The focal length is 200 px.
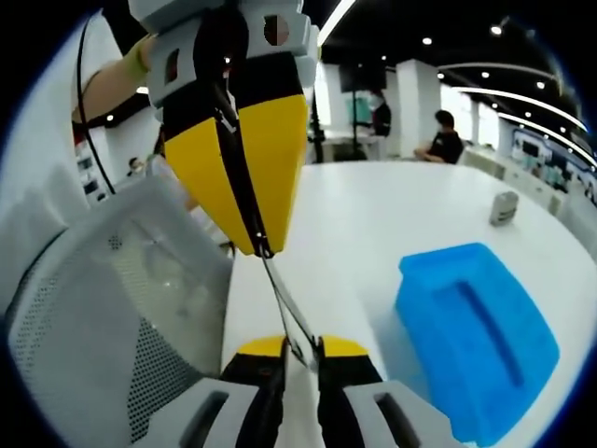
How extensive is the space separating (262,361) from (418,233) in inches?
11.50

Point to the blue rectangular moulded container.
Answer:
(475, 345)

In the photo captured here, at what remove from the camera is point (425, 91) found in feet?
7.807

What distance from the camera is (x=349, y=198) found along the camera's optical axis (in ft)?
1.325

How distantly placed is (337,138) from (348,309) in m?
2.040

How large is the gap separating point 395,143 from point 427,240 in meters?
4.617

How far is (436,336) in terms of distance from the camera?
0.101 m

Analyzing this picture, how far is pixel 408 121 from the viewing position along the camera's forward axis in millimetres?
3036

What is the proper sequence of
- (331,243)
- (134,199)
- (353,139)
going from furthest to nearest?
(353,139), (331,243), (134,199)

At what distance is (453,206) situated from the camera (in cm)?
34.6

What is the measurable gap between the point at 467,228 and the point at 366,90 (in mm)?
1663

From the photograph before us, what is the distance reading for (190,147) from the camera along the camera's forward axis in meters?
0.049

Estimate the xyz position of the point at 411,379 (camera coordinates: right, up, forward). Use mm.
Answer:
(88, -110, 109)

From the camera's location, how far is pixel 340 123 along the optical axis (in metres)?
3.655

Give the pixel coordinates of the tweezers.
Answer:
(283, 305)

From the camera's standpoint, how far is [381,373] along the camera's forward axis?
0.393ft

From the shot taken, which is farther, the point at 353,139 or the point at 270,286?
the point at 353,139

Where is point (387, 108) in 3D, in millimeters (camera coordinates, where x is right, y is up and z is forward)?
(1102, 1662, 1935)

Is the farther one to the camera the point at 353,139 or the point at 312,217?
the point at 353,139
